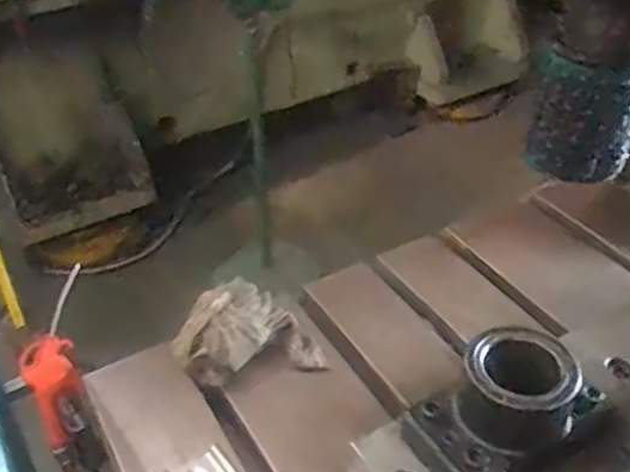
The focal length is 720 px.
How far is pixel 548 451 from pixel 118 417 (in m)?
0.514

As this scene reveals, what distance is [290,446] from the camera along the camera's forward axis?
0.799 metres

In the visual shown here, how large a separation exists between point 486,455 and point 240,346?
410mm

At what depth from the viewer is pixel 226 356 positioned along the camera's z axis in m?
0.816

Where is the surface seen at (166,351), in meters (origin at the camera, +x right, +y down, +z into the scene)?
(-0.178, 0.138, 0.854)

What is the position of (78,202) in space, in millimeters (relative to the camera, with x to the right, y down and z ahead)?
(-899, -129, 2693)

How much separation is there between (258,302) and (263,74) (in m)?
1.939

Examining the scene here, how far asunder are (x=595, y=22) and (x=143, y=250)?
106.94 inches

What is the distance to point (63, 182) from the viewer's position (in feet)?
8.784

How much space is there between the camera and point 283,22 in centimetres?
247.0

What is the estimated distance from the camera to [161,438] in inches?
31.29

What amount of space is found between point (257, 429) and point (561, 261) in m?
0.523

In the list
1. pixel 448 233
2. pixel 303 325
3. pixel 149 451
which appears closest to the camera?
pixel 149 451

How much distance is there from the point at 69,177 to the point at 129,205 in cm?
25.2

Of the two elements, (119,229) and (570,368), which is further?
(119,229)

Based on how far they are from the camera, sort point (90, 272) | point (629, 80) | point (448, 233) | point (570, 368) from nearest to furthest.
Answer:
point (629, 80)
point (570, 368)
point (448, 233)
point (90, 272)

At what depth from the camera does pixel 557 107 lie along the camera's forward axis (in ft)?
1.124

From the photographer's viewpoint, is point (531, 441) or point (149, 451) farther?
point (149, 451)

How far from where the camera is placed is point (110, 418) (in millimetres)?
825

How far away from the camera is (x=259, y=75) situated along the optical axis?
106.15 inches

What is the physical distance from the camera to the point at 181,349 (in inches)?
33.20

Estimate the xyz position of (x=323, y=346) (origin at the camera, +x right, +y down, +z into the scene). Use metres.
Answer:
(0.011, 0.134, 0.875)

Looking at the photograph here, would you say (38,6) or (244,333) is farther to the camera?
(38,6)
